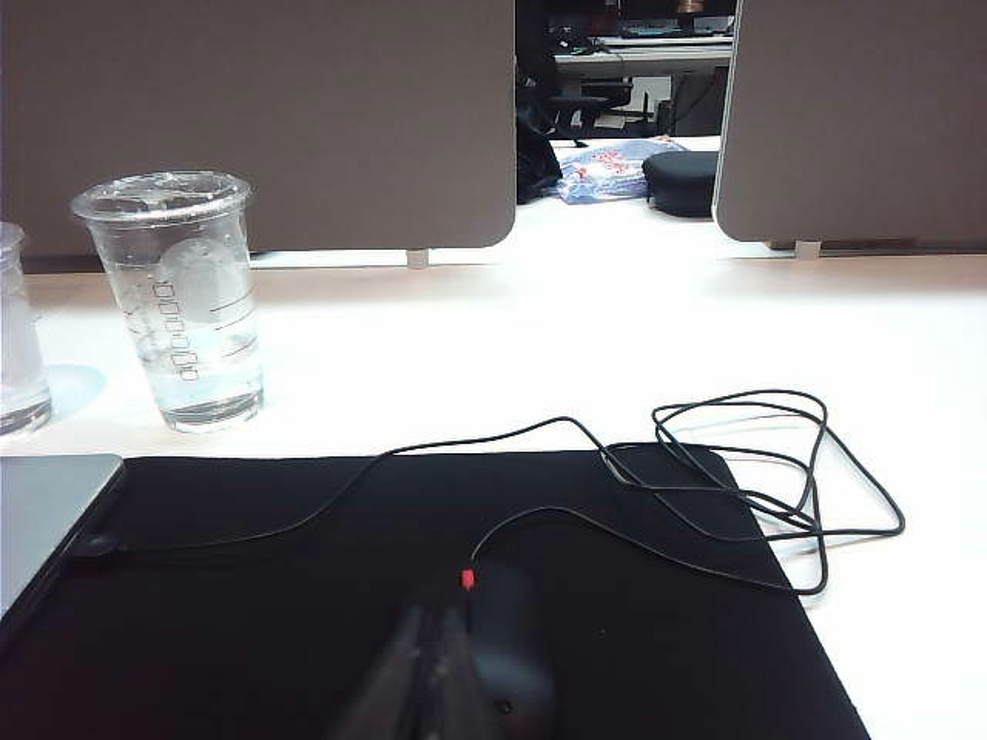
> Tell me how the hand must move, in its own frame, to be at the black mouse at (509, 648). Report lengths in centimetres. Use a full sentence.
From the current fingertip position, the black mouse at (509, 648) is reached by moving 0.9 cm right, 15.7 cm down and 11.6 cm forward.
